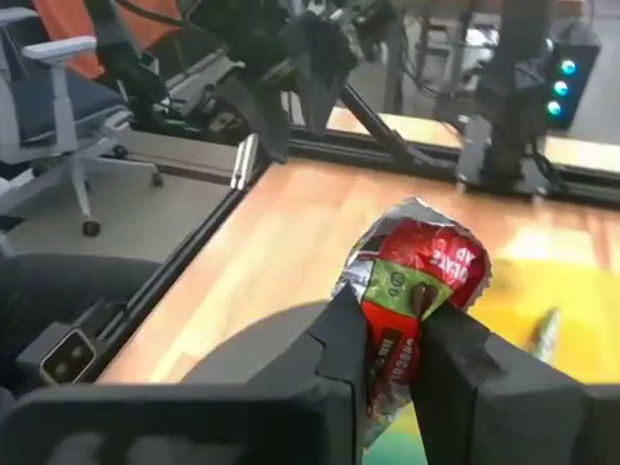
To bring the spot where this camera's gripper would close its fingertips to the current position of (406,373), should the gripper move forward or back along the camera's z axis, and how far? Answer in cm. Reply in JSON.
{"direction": "back", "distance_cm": 2.3}

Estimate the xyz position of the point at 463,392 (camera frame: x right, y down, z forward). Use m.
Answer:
(0.024, 0.025, 0.064)

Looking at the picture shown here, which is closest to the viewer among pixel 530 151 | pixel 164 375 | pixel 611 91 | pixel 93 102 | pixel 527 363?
pixel 527 363

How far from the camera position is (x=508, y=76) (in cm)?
48.1

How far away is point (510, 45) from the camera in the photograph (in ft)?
1.530

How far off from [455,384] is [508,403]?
17mm

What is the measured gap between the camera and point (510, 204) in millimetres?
563

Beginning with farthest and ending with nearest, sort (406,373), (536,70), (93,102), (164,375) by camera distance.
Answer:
(93,102) > (536,70) > (164,375) > (406,373)

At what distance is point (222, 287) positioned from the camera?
49.0 centimetres

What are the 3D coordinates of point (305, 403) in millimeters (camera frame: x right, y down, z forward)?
(0, 14, 34)

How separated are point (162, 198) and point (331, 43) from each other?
6.212 feet

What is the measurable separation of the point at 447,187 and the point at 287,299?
0.299m

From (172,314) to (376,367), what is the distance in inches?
16.55

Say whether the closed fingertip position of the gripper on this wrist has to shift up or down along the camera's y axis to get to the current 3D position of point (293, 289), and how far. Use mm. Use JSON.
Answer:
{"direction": "down", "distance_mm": 48}

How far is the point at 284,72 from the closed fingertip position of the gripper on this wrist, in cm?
26.2

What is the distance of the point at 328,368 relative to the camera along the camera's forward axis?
0.061 meters

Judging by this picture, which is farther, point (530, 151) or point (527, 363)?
point (530, 151)

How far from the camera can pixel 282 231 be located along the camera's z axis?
556mm

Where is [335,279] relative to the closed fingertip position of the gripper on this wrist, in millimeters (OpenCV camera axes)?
(9, 38, 378)

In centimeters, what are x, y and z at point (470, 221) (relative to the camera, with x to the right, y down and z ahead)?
(21.7, -1.5, 54.4)

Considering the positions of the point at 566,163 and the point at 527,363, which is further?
the point at 566,163

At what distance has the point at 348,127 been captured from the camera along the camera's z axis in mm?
728

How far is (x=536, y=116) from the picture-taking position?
0.501 metres

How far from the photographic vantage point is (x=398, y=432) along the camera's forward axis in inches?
11.52

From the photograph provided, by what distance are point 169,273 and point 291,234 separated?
0.504ft

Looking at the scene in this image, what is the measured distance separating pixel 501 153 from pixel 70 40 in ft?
5.445

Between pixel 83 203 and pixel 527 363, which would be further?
pixel 83 203
